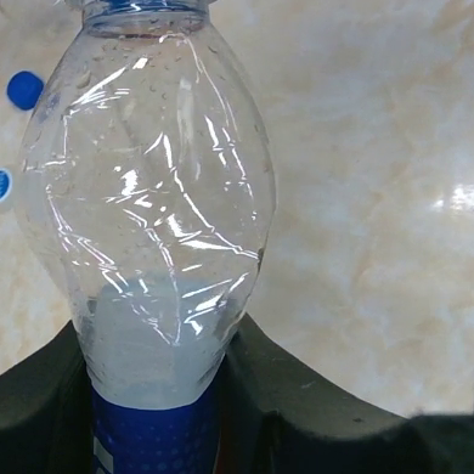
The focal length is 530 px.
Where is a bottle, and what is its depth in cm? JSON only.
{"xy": [144, 209], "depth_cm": 8.9}
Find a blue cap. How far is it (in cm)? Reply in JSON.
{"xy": [26, 85], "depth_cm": 42.0}
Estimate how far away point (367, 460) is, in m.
0.046
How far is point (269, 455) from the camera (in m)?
0.079
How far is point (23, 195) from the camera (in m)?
0.097
